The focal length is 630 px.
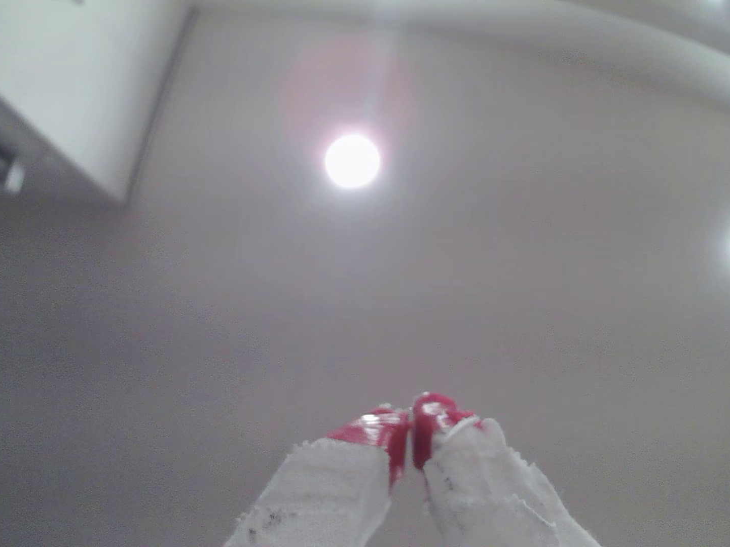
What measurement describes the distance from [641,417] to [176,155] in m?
1.079

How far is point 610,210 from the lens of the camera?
1.182m

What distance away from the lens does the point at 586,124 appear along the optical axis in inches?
47.54

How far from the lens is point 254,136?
47.53 inches

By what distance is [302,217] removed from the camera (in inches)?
46.61

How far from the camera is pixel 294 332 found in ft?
3.779

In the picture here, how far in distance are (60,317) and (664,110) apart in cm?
138.9

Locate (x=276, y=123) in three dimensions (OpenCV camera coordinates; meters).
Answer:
(-0.175, -0.300, 1.210)

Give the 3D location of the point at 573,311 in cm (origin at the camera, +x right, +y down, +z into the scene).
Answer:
(40.3, 7.2, 115.3)

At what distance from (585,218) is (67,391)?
1113mm

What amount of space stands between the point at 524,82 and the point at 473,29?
158 millimetres

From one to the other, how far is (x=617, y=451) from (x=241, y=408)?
0.740 m

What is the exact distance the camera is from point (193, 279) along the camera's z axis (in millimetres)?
1169

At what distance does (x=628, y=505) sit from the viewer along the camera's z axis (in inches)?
42.79

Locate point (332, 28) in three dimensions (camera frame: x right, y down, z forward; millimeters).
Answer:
(-68, -522, 1236)

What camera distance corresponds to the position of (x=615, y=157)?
1.198 meters

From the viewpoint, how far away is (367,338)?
1.149 m

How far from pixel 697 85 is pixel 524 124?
46.5cm
